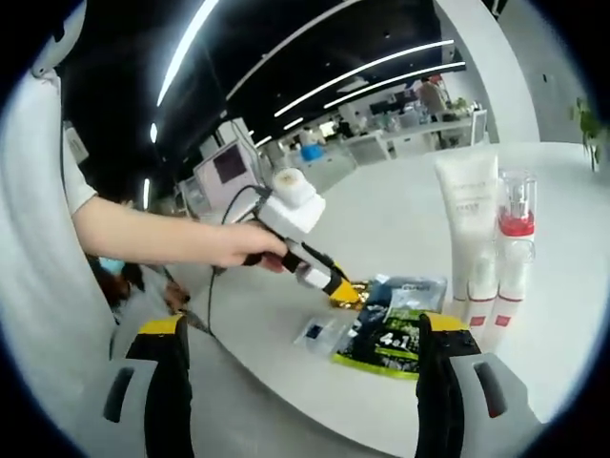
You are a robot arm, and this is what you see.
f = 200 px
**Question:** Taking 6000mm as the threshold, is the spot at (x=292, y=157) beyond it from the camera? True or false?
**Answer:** False

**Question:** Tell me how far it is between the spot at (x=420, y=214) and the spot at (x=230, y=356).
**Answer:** 499mm

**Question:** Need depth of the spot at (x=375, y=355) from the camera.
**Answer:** 191mm

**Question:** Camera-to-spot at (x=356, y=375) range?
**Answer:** 180mm

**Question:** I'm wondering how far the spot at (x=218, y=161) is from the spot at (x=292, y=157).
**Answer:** 2806mm

